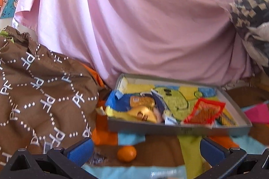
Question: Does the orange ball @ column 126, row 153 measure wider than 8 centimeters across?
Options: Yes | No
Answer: No

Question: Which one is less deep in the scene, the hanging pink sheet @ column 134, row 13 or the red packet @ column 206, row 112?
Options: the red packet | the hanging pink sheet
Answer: the red packet

